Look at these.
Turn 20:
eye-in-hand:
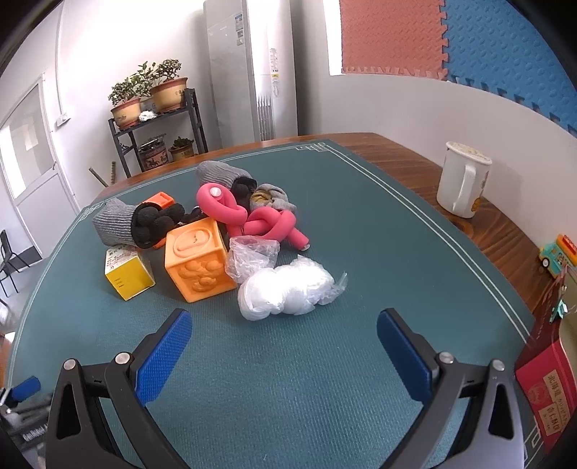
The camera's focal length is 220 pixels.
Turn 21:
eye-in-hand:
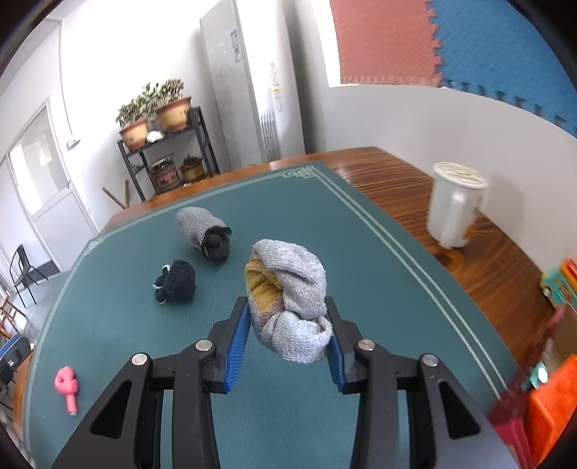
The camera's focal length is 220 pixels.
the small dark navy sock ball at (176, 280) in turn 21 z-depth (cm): 24.2
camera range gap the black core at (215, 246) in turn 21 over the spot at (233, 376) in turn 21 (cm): 21.8
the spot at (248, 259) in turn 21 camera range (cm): 30.9
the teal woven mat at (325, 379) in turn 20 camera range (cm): 13.5
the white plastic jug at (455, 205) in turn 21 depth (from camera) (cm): 20.6
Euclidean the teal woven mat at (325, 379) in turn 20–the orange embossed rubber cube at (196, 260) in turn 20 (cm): 13.7
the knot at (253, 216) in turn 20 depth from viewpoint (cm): 24.1
